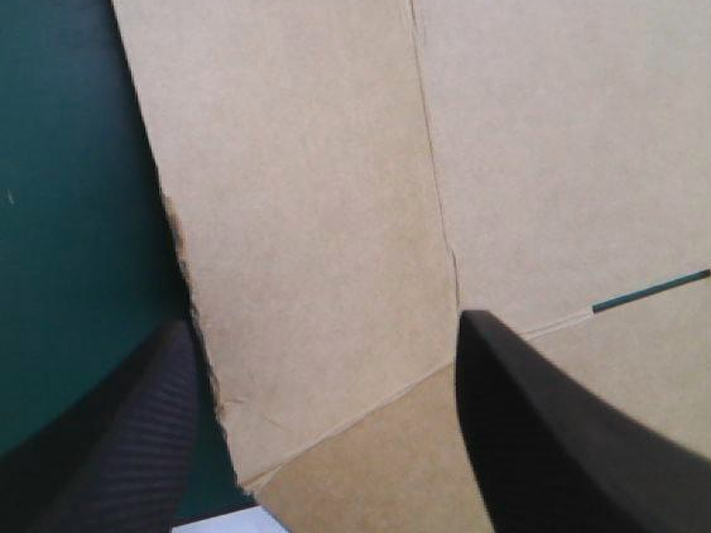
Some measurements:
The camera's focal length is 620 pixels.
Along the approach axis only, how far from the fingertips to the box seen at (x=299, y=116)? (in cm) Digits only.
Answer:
10.1
